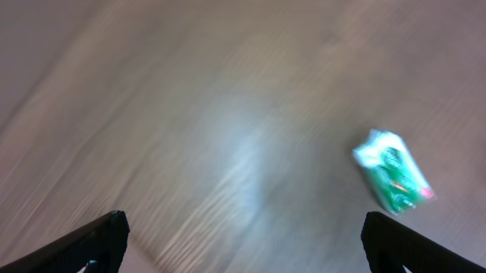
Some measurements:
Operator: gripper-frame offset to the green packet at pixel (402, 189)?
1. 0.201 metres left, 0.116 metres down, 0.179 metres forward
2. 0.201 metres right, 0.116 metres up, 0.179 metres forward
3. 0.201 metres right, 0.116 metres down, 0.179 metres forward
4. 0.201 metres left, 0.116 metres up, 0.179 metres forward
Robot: 3
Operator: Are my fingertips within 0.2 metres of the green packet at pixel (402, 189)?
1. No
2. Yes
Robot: 1
